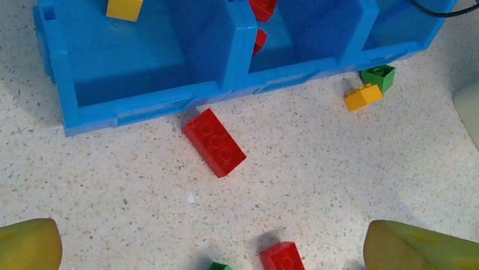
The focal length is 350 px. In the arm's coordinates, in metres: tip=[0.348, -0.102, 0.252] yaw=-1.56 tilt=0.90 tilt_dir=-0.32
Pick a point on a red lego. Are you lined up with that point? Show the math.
Red lego: at (207, 134)
Where the gripper would land if lowered straight down: (110, 239)
Error right in the picture ≈ 0.082 m
Error up in the picture ≈ 0.100 m
Picture right, in the arm's axes = (cos(yaw), sin(yaw)) = (cos(-1.56), sin(-1.56)) = (0.011, -1.000)
Picture up, in the arm's axes = (-sin(yaw), cos(yaw)) = (1.000, 0.011)
Move = error right × picture right + error up × picture up = 0.082 × (0.011, -1.000) + 0.100 × (1.000, 0.011) = (0.101, -0.081) m
Goal = tip + move = (0.348, -0.102) + (0.101, -0.081) = (0.449, -0.183) m
Distance to move = √(0.101² + (-0.081)²) = 0.129 m
Lined up (within 0.02 m)? 0.129 ≥ 0.02, so no
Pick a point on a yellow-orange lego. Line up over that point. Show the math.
Yellow-orange lego: at (369, 94)
Where the gripper would land if lowered straight down: (110, 239)
Error right in the picture ≈ 0.294 m
Error up in the picture ≈ 0.171 m
Picture right, in the arm's axes = (cos(yaw), sin(yaw)) = (cos(-1.56), sin(-1.56)) = (0.011, -1.000)
Picture up, in the arm's axes = (-sin(yaw), cos(yaw)) = (1.000, 0.011)
Move = error right × picture right + error up × picture up = 0.294 × (0.011, -1.000) + 0.171 × (1.000, 0.011) = (0.174, -0.292) m
Goal = tip + move = (0.348, -0.102) + (0.174, -0.292) = (0.522, -0.394) m
Distance to move = √(0.174² + (-0.292)²) = 0.340 m
Lined up to begin with (within 0.02 m)? 0.340 ≥ 0.02, so no
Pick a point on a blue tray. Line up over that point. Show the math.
Blue tray: at (120, 73)
Where the gripper would land if lowered straight down: (110, 239)
Error right in the picture ≈ -0.006 m (as if seen from straight overhead; perspective puts the point's pixel right of the landing spot)
Error up in the picture ≈ 0.159 m
Picture right, in the arm's axes = (cos(yaw), sin(yaw)) = (cos(-1.56), sin(-1.56)) = (0.011, -1.000)
Picture up, in the arm's axes = (-sin(yaw), cos(yaw)) = (1.000, 0.011)
Move = error right × picture right + error up × picture up = -0.006 × (0.011, -1.000) + 0.159 × (1.000, 0.011) = (0.159, 0.008) m
Goal = tip + move = (0.348, -0.102) + (0.159, 0.008) = (0.507, -0.094) m
Distance to move = √(0.159² + 0.008²) = 0.159 m
Lined up to begin with (within 0.02 m)? 0.159 ≥ 0.02, so no
